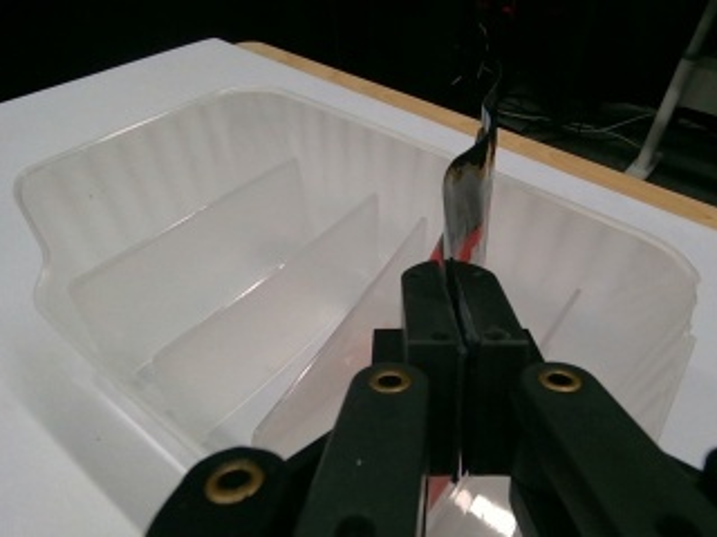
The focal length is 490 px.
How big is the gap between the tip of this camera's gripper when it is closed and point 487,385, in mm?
37

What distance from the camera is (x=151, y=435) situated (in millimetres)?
220

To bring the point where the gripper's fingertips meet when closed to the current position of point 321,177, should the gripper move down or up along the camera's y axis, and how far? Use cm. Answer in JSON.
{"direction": "up", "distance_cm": 5.6}

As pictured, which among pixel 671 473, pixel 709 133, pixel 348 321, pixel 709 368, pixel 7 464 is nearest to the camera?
pixel 671 473

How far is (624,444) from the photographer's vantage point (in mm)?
54

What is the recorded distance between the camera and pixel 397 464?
0.178 feet

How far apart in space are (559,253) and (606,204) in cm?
17.5

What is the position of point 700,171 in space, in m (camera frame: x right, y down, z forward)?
(1.181, -0.338, 1.574)

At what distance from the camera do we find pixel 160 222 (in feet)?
0.83

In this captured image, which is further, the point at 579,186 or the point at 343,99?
the point at 343,99

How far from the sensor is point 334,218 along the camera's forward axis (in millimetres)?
277

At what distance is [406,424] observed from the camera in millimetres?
61

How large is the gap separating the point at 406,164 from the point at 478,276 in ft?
0.43

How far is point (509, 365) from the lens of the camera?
75mm

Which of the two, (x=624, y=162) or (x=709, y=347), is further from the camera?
(x=624, y=162)

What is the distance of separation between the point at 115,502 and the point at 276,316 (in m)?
0.10

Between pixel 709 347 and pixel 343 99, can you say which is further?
pixel 343 99

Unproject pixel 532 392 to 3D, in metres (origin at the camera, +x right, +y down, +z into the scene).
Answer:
(0.024, 0.017, 0.065)

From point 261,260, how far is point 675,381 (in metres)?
0.21

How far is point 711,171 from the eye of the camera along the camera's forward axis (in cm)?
157.4

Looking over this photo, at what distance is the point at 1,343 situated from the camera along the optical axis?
25.8cm

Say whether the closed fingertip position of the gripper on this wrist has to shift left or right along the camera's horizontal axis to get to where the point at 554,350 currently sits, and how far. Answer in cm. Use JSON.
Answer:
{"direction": "right", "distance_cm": 7.1}

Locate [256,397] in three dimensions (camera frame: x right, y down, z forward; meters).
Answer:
(-0.047, 0.061, 0.234)

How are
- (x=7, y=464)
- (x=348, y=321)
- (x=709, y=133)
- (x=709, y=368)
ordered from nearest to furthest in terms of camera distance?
(x=348, y=321) < (x=7, y=464) < (x=709, y=368) < (x=709, y=133)

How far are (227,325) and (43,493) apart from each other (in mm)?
100

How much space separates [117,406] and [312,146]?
15.5cm

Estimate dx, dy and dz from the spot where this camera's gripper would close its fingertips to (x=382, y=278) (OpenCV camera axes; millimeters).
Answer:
(-9, -2, 94)
